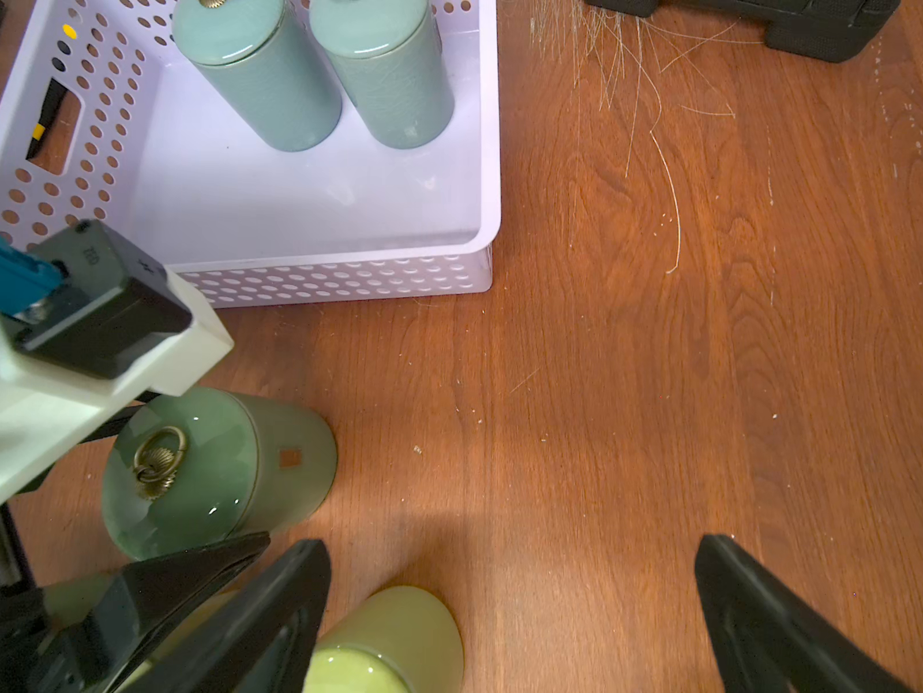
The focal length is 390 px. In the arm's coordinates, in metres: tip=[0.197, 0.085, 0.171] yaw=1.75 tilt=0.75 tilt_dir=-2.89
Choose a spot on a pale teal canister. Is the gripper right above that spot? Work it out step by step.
Pale teal canister: pixel (377, 37)
Spot straight below the gripper: (535, 502)
Offset right in the picture ≈ -0.095 m
Offset up in the picture ≈ 0.260 m
Picture right, in the arm's axes = (cos(yaw), sin(yaw)) = (cos(1.75), sin(1.75)) = (-0.178, 0.984)
Picture up, in the arm's axes = (-sin(yaw), cos(yaw)) = (-0.984, -0.178)
Move = offset right * picture right + offset up * picture up = -0.095 * (-0.178, 0.984) + 0.260 * (-0.984, -0.178) = (-0.239, -0.140) m
New position = tip + move = (0.197, 0.085) + (-0.239, -0.140) = (-0.042, -0.055) m
Distance to move = sqrt((-0.239)^2 + (-0.140)^2) = 0.277 m
Lined up (within 0.02 m)? 0.277 >= 0.02, so no
